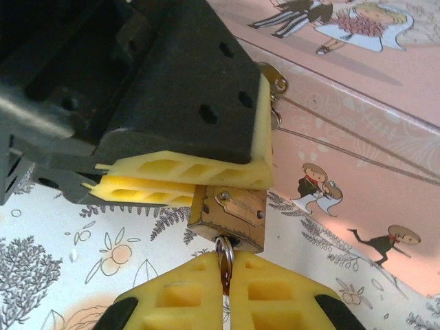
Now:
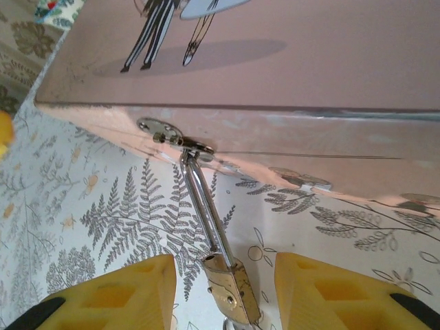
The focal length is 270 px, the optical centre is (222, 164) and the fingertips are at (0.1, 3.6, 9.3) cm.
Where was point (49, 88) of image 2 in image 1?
out of view
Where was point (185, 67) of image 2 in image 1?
[318, 55]
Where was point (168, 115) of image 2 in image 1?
[297, 71]
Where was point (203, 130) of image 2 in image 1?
[315, 98]
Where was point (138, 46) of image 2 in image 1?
[269, 21]
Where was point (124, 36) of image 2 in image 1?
[252, 7]
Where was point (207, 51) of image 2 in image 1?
[338, 57]
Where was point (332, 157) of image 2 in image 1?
[383, 167]
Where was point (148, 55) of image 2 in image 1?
[280, 31]
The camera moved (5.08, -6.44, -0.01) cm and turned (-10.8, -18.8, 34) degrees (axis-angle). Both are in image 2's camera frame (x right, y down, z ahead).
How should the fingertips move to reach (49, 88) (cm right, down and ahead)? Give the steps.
Same point in image 1: out of view, so can't triangulate
Estimated depth ≈ 15.7 cm
Right of the camera ≈ -10.2 cm
Down from the camera ≈ -4.5 cm
Offset = (right, down, depth) - fingertips = (-10.2, -4.5, 15.7) - (0.1, 3.6, 9.3) = (-10.3, -8.1, 6.4) cm
Between the fingers? no
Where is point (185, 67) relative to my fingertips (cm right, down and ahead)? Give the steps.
Same point in image 1: (318, 55)
Lens distortion: small
Corrected for the turn = (318, 55) rotated by (10.8, 18.8, -34) degrees = (324, -108)
Shift in y = -108 - 67 = -175 px
Pixels from centre = -108 - 164 = -272 px
Depth = (focal length * move down - pixels from centre * move ahead) / shift = (270 * (-6.44) - (-272) * (-0.01)) / (-175) = (-1738.8 - 2.72) / (-175) = -1741.52 / (-175) = 10.0 cm
Right of the camera = (x - centre x) * depth / focal length = (185 - 222) * 10.0 / 270 = -1.4 cm
Down from the camera = (y - centre y) * depth / focal length = (67 - 164) * 10.0 / 270 = -3.6 cm
Offset = (right, down, depth) - fingertips = (-1.4, -3.6, 10.0) - (0.1, 3.6, 9.3) = (-1.5, -7.2, 0.7) cm
Between the fingers? no
